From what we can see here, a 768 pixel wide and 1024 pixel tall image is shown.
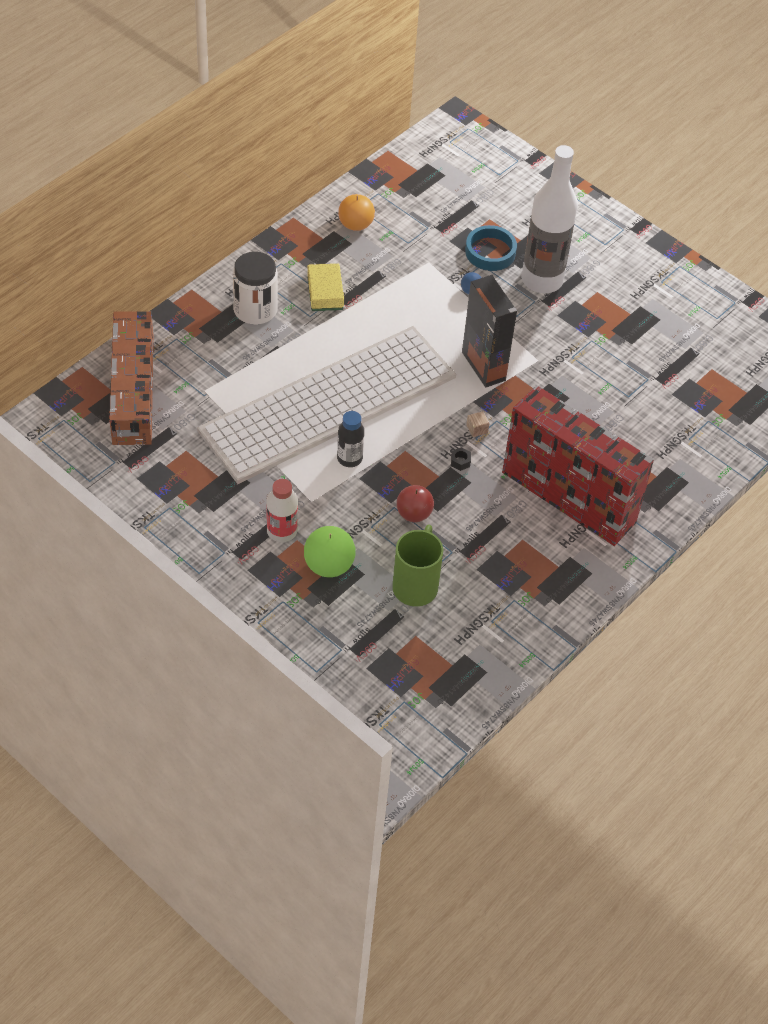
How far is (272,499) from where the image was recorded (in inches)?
108.60

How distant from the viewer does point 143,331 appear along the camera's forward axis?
117.55 inches

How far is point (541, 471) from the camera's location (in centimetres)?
285.3

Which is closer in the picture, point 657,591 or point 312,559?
point 312,559

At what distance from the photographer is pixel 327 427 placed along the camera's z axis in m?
2.945

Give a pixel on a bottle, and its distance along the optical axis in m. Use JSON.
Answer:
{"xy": [282, 511], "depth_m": 2.760}

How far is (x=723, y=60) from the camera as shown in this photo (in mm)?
5010

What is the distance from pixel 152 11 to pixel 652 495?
2738mm

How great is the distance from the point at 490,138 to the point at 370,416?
740 millimetres

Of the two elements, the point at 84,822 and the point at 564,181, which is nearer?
the point at 564,181

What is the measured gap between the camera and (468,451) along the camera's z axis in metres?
2.931

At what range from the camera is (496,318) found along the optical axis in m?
2.894

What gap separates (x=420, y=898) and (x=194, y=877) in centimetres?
50.3

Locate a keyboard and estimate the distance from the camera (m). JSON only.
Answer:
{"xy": [324, 403], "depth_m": 2.975}

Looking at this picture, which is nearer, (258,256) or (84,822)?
(258,256)

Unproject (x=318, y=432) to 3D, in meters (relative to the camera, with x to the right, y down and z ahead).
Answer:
(-0.108, -0.131, 2.938)

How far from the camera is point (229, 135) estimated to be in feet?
10.448

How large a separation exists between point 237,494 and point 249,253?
17.52 inches

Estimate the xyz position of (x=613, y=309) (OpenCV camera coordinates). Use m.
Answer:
(0.407, -0.359, 3.158)
